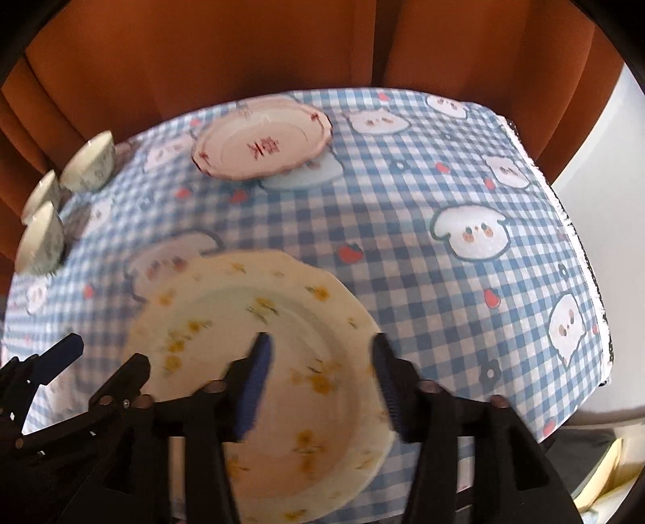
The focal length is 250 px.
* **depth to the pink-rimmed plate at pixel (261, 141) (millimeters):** 295
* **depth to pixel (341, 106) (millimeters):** 349
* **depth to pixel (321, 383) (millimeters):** 165
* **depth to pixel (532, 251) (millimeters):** 237
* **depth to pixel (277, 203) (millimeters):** 257
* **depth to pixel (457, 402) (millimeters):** 65
